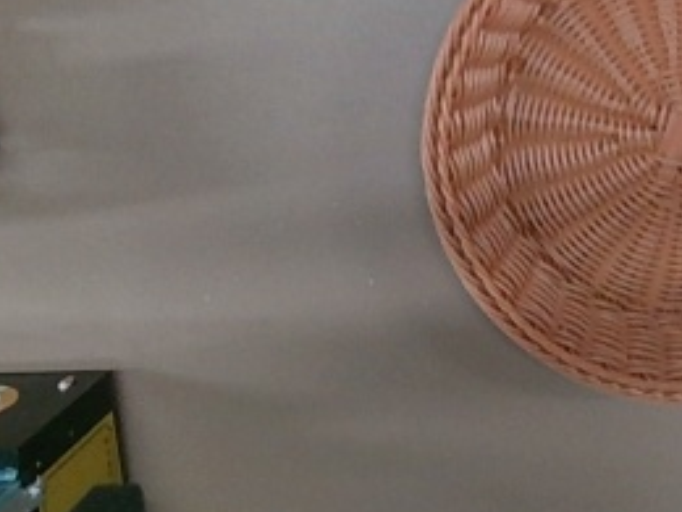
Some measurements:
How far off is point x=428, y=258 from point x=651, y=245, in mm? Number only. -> 136
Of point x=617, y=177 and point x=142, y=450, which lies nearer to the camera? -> point x=617, y=177
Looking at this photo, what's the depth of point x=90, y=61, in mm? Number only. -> 645
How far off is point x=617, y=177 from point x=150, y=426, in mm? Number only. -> 340
